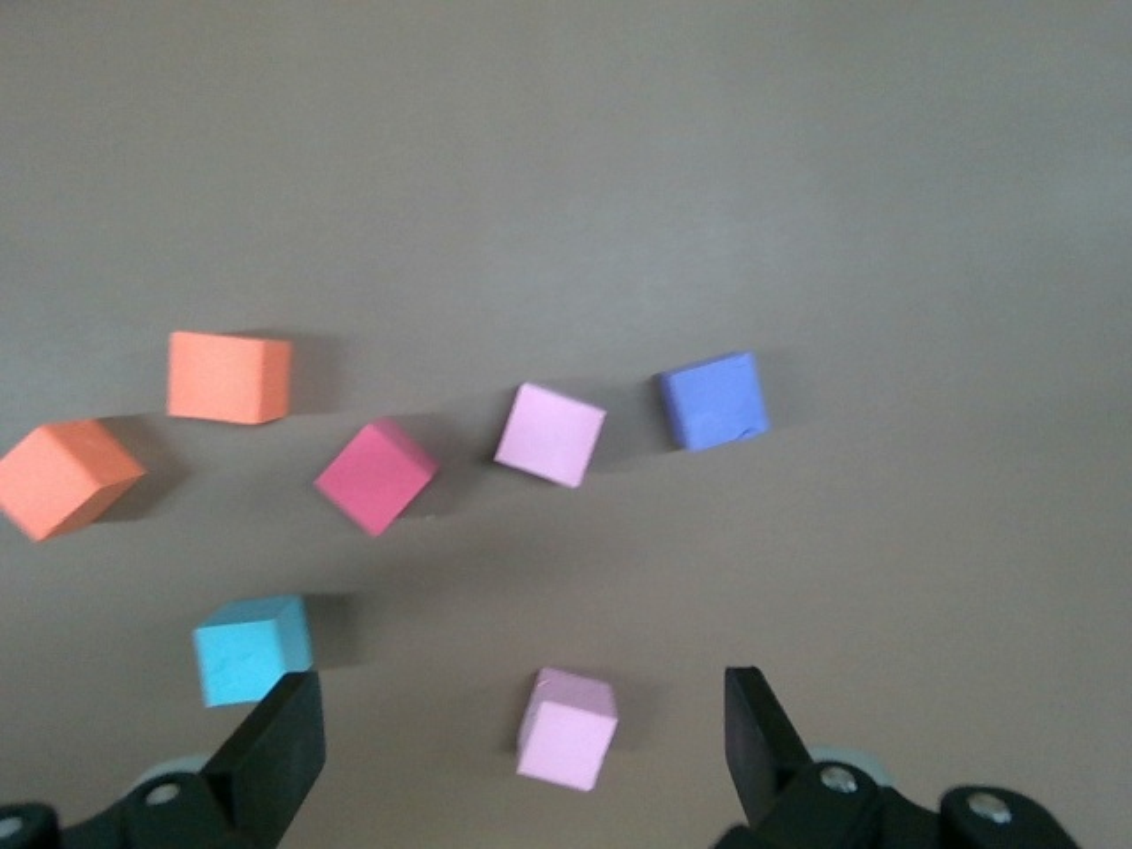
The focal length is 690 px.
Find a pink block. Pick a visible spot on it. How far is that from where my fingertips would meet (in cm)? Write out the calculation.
Where the fingertips would meet: at (524, 676), depth ~ 16.4 cm
Pink block: at (568, 729), depth ~ 51.4 cm
Ahead = object depth - fingertip depth = 51.4 - 16.4 = 35.0 cm
Right of the fingertips ~ 1.0 cm
Down from the fingertips ~ 16.8 cm
Distance = sqrt(ahead**2 + right**2 + down**2) = sqrt(35.0**2 + 1.0**2 + 16.8**2) = 38.8 cm
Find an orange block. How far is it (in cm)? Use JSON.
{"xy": [68, 469], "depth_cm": 48.2}
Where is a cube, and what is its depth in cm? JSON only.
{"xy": [253, 641], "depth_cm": 50.0}
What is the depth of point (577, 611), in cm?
56.7
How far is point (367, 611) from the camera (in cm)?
56.1
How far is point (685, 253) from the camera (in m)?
0.540
